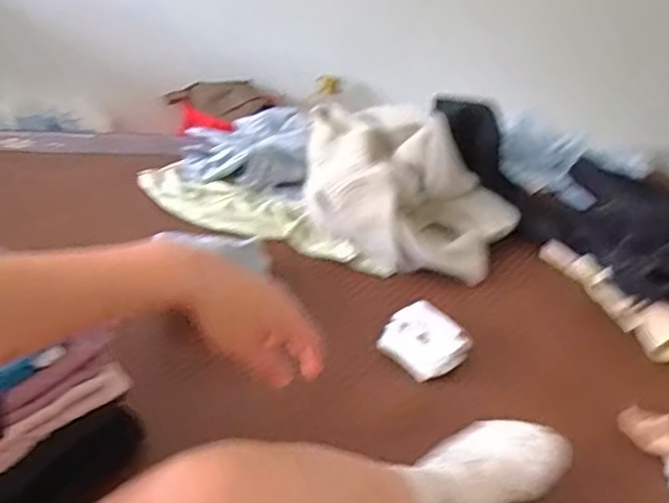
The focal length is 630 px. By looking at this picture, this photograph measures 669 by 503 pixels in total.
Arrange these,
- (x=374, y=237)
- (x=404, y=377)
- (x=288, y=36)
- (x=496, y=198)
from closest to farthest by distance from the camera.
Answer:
(x=404, y=377) → (x=374, y=237) → (x=496, y=198) → (x=288, y=36)

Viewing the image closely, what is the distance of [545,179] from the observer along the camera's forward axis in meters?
1.272

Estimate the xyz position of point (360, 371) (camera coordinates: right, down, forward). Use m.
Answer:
(0.031, 0.152, 0.833)

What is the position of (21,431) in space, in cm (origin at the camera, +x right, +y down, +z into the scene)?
(-25.2, 14.5, 49.8)

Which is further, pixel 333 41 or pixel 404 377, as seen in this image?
pixel 333 41

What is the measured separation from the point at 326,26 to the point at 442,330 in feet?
3.659

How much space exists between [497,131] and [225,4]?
72.6 cm

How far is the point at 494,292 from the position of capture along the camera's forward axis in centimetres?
99.6

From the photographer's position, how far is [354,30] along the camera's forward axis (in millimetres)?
1716

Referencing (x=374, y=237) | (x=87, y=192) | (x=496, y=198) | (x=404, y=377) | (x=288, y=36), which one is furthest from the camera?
(x=288, y=36)

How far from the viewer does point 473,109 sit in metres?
1.158

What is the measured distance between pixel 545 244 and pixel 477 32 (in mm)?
882

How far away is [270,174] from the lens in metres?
1.033

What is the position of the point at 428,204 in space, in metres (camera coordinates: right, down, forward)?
(0.150, -0.077, 1.031)

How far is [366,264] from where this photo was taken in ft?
3.225

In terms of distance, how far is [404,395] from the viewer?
823mm

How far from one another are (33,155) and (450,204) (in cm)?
76.5

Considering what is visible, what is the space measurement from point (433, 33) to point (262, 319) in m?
1.513

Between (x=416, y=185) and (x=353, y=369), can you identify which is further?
(x=416, y=185)

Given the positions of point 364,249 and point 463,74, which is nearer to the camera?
point 364,249

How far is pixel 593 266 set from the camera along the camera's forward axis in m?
1.010

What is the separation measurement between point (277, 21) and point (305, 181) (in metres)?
0.740

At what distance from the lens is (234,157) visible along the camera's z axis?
42.15 inches
